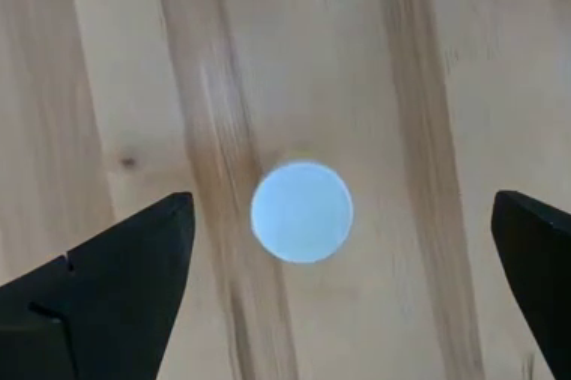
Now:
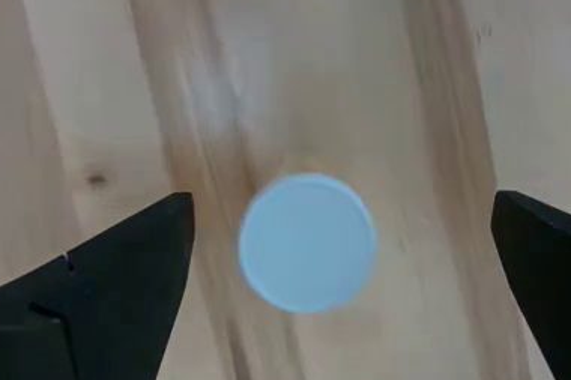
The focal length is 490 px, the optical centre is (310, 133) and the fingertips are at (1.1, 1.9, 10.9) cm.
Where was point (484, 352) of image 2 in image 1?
[441, 318]
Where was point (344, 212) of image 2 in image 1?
[331, 193]
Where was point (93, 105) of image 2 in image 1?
[129, 101]
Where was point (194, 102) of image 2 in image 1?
[212, 102]
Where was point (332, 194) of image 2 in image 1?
[323, 178]
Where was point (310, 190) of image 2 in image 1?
[305, 174]
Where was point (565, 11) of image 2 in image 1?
[520, 44]
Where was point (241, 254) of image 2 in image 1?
[250, 224]
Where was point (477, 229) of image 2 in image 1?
[439, 216]
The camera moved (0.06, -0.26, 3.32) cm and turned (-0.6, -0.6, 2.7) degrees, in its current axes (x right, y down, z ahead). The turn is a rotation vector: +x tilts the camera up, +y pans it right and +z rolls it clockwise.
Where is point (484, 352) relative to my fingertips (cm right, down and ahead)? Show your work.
Match in image 1: (441, 318)
Lens distortion: small
Without the rotation = (441, 318) rotated by (0.6, 0.6, -2.7) degrees = (454, 306)
Disparity in y = 306 - 352 = -46 px
Pixels from centre = 306 - 133 = 173 px
Depth = (focal length * move down - pixels from centre * move ahead) / disparity = (490 * (-0.26) - 173 * 3.32) / (-46) = (-127.4 - 574.36) / (-46) = -701.76 / (-46) = 15.3 cm
Right of the camera = (x - centre x) * depth / focal length = (484 - 310) * 15.3 / 490 = 5.4 cm
Down from the camera = (y - centre y) * depth / focal length = (352 - 133) * 15.3 / 490 = 6.8 cm
Offset = (right, down, depth) - fingertips = (5.4, 6.8, 15.3) - (1.1, 1.9, 10.9) = (4.3, 4.9, 4.4) cm
Between the fingers? no
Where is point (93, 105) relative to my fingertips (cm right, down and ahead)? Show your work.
Match in image 1: (129, 101)
Lens distortion: small
Without the rotation = (129, 101) rotated by (0.6, 0.6, -2.7) degrees = (133, 104)
Disparity in x = 133 - 93 = 40 px
Pixels from centre = 133 - 310 = -177 px
Depth = (focal length * move right - pixels from centre * move ahead) / disparity = (490 * 0.06 - (-177) * 3.32) / 40 = (29.4 - (-587.64)) / 40 = 617.04 / 40 = 15.4 cm
Right of the camera = (x - centre x) * depth / focal length = (93 - 310) * 15.4 / 490 = -6.8 cm
Down from the camera = (y - centre y) * depth / focal length = (105 - 133) * 15.4 / 490 = -0.9 cm
Offset = (right, down, depth) - fingertips = (-6.8, -0.9, 15.4) - (1.1, 1.9, 10.9) = (-7.9, -2.8, 4.5) cm
Between the fingers? no
